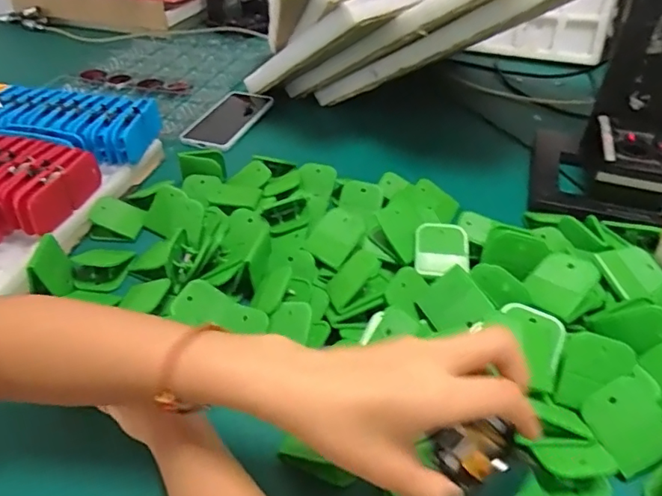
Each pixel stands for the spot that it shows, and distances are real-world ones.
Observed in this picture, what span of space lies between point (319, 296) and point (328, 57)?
0.40m

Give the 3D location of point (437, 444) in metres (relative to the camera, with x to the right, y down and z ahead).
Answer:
(0.058, 0.106, 0.290)

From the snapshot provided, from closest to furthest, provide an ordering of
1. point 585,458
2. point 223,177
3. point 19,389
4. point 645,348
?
point 19,389 < point 585,458 < point 645,348 < point 223,177

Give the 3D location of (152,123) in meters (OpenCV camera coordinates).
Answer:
(-0.233, -0.163, 0.647)

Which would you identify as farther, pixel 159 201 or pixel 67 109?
pixel 67 109

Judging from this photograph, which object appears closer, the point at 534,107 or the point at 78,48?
the point at 534,107

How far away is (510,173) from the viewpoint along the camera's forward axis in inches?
29.11

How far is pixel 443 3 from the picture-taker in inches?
20.84

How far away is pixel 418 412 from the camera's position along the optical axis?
0.847 ft

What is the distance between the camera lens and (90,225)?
1.811 feet

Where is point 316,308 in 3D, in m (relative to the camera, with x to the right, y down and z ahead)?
(-0.013, 0.051, 0.439)

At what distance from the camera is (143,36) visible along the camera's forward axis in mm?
1018

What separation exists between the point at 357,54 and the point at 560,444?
0.51 meters

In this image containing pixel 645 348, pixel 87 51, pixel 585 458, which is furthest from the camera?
pixel 87 51

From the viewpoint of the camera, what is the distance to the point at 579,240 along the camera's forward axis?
0.52 meters

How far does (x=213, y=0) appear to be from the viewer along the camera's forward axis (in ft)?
3.53

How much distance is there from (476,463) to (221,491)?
14.5 cm

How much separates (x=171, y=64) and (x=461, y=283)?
0.77m

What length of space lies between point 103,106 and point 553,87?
72.2cm

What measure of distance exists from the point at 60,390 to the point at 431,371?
211 millimetres

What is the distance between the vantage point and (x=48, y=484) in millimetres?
356

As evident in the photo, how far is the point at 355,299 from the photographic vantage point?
17.15 inches
